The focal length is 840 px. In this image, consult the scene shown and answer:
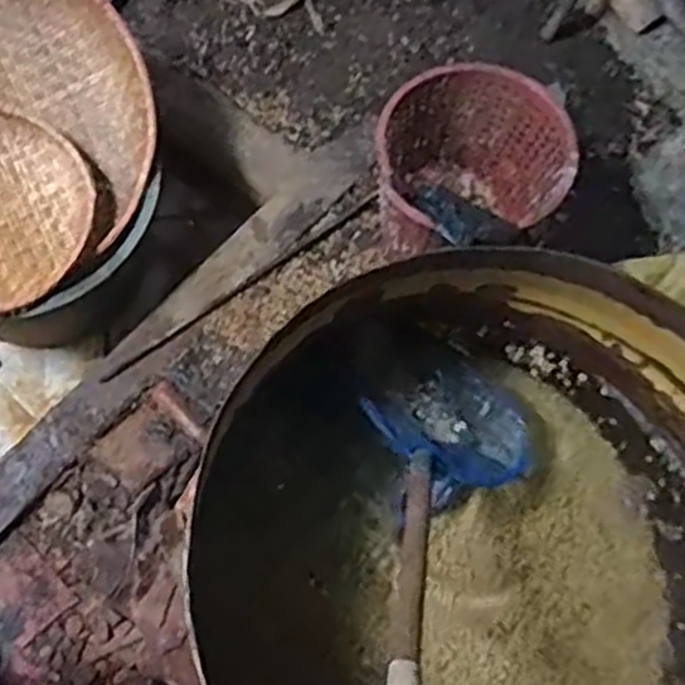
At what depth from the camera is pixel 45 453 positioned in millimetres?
1291

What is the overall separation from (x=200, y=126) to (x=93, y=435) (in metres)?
0.609

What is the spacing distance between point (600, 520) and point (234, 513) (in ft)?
1.384

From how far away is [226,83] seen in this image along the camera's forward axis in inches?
61.67

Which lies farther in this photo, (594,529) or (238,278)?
(238,278)

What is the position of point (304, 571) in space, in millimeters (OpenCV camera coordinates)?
(-49, 258, 973)

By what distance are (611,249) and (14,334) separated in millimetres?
1106

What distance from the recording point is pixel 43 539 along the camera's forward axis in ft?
4.161

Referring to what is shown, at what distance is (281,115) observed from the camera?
155.7 cm

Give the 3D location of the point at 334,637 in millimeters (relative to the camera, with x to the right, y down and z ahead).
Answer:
(-14, 317, 933)

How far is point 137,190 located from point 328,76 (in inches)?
18.74

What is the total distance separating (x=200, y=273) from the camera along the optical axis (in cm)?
143.6

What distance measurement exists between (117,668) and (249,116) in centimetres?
97.2

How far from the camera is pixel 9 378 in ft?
4.884

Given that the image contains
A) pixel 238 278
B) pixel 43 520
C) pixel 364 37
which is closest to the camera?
pixel 43 520

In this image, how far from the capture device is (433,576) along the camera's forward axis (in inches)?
38.45

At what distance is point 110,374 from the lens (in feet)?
4.441

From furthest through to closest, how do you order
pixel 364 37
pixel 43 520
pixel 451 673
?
pixel 364 37 > pixel 43 520 > pixel 451 673

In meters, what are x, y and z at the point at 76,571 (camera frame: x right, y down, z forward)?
(-0.412, 0.351, 1.265)

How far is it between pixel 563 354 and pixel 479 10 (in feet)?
3.020

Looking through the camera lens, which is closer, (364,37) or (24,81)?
(24,81)

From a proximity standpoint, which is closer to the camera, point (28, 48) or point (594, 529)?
point (594, 529)

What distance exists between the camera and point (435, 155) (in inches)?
58.70
